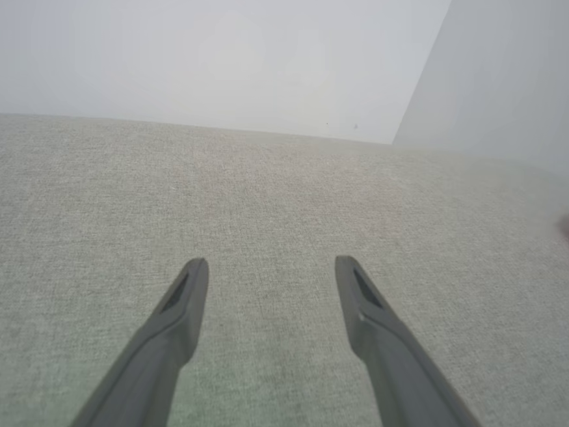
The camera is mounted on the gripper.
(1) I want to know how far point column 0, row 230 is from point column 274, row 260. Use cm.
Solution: Just about 16.7cm.
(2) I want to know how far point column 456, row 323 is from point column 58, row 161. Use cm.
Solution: Just about 31.4cm.
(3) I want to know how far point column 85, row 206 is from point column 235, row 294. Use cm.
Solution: Just about 12.3cm.
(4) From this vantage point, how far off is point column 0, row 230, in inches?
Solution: Somewhere near 7.1in.
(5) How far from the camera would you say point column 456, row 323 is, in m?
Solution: Point column 456, row 323 sits about 0.196m away.
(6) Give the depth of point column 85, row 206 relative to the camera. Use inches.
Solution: I'd estimate 8.2in.
